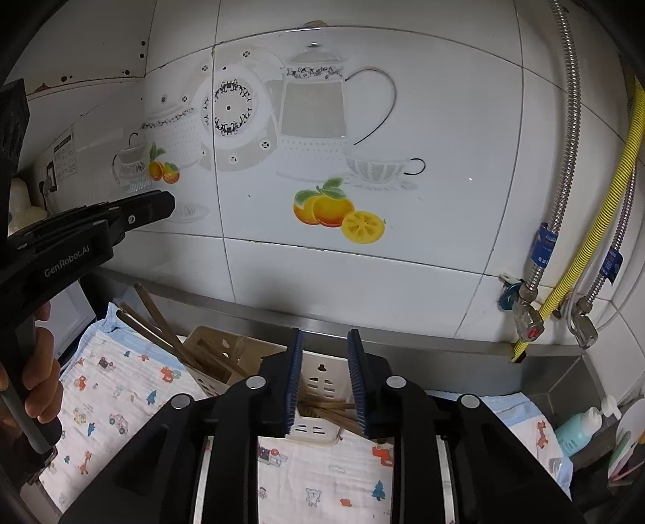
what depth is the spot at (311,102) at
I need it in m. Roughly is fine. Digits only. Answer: 0.20
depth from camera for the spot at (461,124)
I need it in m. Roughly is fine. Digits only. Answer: 0.18
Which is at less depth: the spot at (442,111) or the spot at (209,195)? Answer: spot at (442,111)
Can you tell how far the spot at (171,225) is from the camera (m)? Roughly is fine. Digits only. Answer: 0.32
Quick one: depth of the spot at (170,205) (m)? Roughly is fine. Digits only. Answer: 0.14
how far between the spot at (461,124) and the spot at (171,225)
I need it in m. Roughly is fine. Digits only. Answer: 0.39
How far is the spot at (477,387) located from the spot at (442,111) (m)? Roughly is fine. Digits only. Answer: 0.41
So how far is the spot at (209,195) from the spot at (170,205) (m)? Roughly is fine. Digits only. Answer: 0.15
